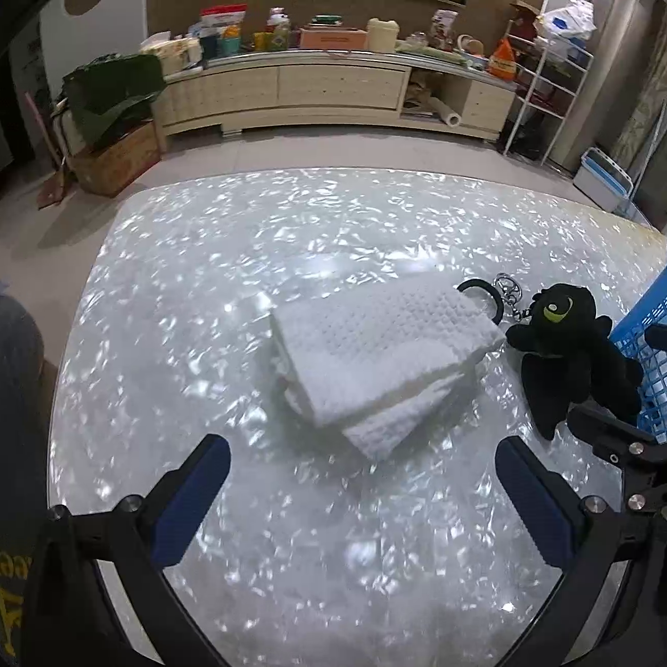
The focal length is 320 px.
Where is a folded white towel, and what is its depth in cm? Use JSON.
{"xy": [381, 353], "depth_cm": 17.5}
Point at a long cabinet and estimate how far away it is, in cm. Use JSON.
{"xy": [334, 97], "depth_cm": 104.9}
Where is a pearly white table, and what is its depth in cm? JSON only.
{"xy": [303, 240], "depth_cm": 25.5}
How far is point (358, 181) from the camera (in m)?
0.31
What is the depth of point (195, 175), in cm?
95.5
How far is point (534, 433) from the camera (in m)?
0.20
